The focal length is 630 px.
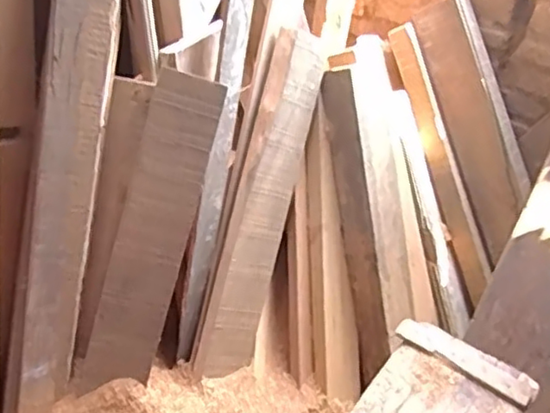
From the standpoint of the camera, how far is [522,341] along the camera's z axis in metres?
1.360

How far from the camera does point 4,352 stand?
3.362 feet

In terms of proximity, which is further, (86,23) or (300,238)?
(300,238)

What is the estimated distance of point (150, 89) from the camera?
1.009 metres

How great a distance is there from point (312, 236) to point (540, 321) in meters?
0.517

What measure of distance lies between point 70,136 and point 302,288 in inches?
22.90

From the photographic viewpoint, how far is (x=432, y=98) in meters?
1.414

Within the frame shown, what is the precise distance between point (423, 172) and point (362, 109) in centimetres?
29.6

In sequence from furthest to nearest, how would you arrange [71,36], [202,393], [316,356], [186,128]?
[316,356] > [202,393] > [186,128] > [71,36]

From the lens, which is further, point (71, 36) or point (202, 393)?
point (202, 393)

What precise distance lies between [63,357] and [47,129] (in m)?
0.398

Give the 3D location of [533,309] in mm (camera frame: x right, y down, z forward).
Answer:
(544, 218, 1351)

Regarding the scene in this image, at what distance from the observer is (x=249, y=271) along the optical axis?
1222mm

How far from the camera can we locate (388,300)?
131.6 cm

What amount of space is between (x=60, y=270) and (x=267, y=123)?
45.5 cm

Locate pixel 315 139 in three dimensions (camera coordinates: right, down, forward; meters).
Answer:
(0.080, -0.132, 1.257)

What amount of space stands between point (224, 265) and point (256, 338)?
178 mm

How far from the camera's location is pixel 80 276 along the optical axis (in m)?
1.039

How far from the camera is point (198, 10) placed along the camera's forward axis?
141.1 centimetres

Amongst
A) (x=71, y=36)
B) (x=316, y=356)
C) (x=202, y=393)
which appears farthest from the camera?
(x=316, y=356)

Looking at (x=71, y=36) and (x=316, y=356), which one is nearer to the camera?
(x=71, y=36)

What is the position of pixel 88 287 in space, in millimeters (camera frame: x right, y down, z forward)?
(-313, 135, 1055)

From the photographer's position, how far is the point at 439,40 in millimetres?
1371
